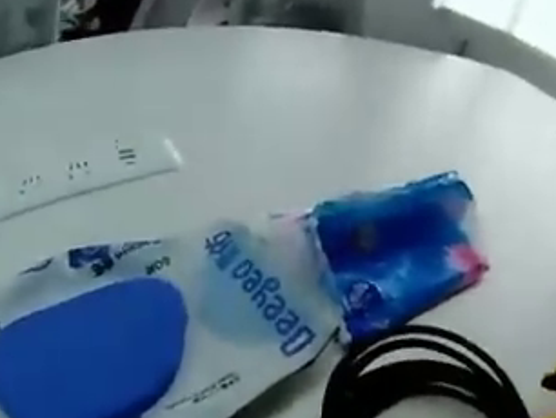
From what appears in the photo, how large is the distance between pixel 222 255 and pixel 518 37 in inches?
97.23

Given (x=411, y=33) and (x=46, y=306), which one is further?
(x=411, y=33)

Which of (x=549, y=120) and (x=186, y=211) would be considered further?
(x=549, y=120)

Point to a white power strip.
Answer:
[17,169]

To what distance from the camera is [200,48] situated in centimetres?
62.1

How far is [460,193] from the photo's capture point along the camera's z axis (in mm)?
243

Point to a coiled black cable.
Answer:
[426, 348]

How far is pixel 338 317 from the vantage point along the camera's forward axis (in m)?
0.187

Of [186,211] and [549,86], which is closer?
[186,211]

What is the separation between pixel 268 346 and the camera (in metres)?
0.164

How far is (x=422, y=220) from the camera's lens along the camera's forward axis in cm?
23.1

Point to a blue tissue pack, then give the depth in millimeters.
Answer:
(395, 242), 224 millimeters

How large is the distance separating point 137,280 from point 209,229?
2.19 inches

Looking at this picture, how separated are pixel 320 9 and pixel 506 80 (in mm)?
660

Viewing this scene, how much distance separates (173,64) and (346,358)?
1.643 feet

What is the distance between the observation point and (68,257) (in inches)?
8.00

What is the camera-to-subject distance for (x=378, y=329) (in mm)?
188

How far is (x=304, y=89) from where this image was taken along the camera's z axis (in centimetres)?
48.8

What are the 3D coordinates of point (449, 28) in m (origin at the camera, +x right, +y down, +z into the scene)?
(1.085, -1.301, 2.268)

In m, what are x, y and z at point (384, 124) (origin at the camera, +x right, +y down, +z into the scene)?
(0.119, -0.101, 0.431)
